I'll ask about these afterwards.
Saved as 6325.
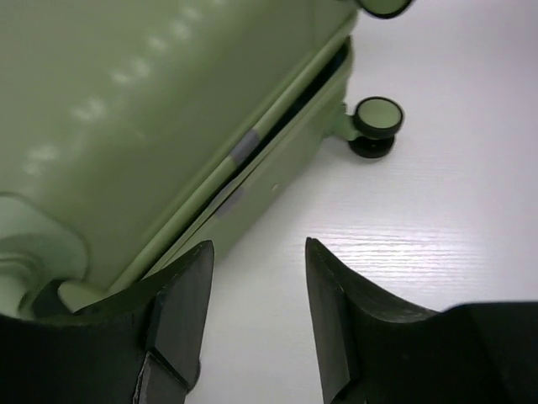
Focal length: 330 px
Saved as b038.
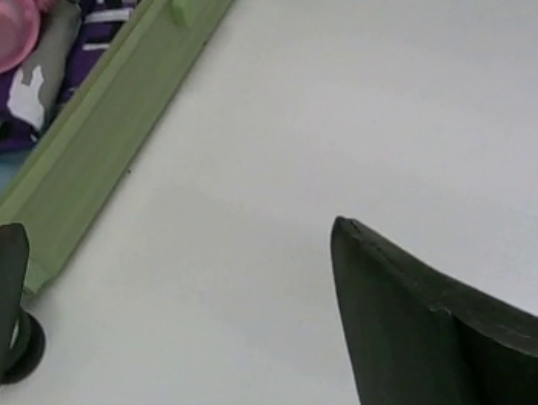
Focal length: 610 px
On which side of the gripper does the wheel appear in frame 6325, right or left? right
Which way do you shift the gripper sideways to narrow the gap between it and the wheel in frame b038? left
